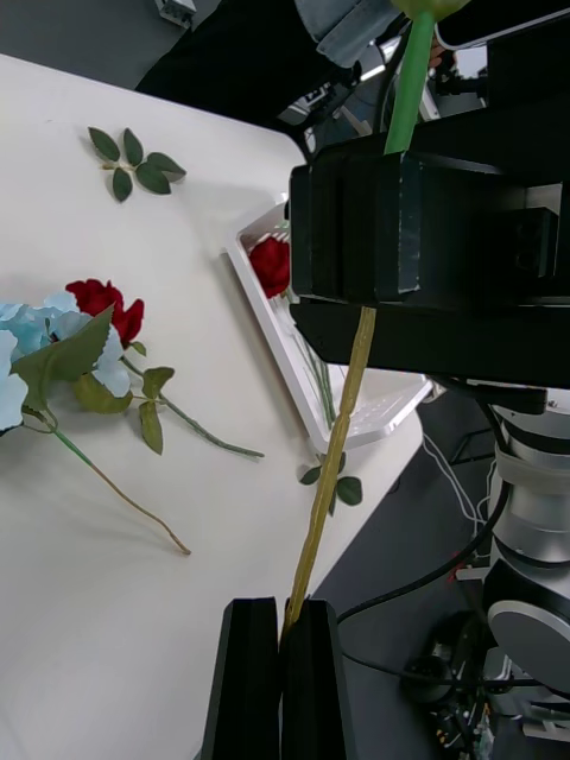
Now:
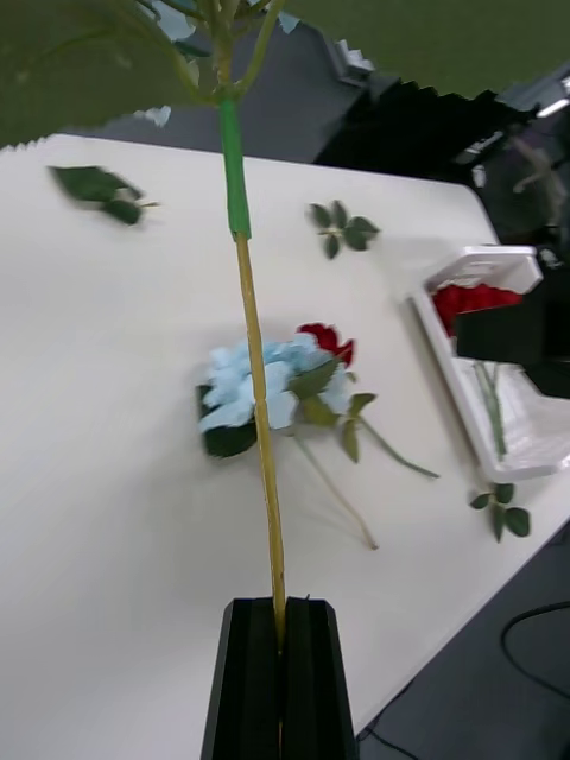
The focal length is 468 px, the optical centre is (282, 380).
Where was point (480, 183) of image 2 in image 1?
[312, 149]
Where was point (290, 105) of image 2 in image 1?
[99, 33]
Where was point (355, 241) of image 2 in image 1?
[154, 182]
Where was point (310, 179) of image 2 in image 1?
[89, 97]
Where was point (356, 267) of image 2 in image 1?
[156, 214]
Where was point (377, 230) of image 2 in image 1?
[181, 172]
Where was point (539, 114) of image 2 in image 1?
[361, 78]
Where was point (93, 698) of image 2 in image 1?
out of view
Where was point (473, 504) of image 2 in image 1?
[303, 479]
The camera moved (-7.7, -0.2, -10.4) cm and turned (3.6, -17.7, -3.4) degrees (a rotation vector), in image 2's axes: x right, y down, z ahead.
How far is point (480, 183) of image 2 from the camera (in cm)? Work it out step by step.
In image 1: (312, 149)
Lens distortion: small
Corrected for the turn = (312, 149) rotated by (-3.6, 17.7, 3.4) degrees = (476, 176)
Parallax in y = 176 - 183 = -7 px, too small to triangulate
Depth by eye ≈ 294.7 cm
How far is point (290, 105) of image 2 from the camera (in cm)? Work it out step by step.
In image 1: (99, 33)
Lens distortion: too large to triangulate
Depth by eye ≈ 207.7 cm
